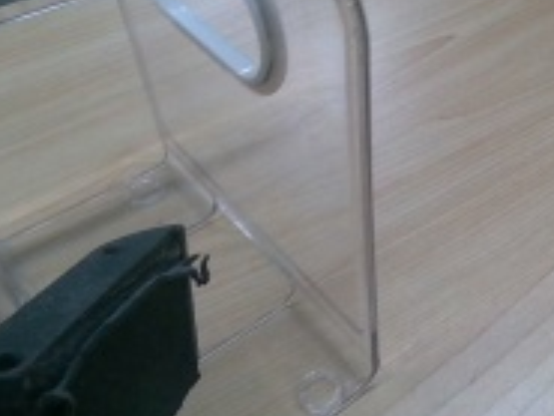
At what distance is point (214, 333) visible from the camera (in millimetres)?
235

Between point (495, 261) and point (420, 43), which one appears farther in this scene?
point (420, 43)

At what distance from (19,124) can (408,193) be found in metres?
0.19

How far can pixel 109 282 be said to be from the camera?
79 millimetres

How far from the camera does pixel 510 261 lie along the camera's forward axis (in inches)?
9.46

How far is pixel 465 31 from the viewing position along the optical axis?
353 mm

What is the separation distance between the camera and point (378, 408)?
20.7cm

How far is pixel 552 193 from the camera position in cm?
26.2

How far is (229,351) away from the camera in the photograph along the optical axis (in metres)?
0.23

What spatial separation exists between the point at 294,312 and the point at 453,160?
104mm

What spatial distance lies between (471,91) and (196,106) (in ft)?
0.49

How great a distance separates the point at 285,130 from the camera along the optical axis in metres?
0.18

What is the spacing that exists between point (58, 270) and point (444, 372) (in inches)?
5.87

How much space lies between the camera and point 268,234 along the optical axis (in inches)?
9.67

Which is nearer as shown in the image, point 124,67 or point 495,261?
point 495,261

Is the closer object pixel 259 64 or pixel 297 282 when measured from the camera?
pixel 259 64

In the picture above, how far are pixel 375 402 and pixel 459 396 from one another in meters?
0.03

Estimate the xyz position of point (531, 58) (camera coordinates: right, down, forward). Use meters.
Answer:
(0.136, -0.081, 0.331)

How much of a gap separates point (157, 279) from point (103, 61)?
0.30 m

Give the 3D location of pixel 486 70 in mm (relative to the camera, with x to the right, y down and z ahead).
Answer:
(109, -72, 326)

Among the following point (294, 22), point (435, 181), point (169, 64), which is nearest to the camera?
point (294, 22)

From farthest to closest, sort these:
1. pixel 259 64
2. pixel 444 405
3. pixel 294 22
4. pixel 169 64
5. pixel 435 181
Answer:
1. pixel 435 181
2. pixel 169 64
3. pixel 444 405
4. pixel 259 64
5. pixel 294 22

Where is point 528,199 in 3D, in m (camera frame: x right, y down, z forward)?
(0.106, -0.004, 0.261)
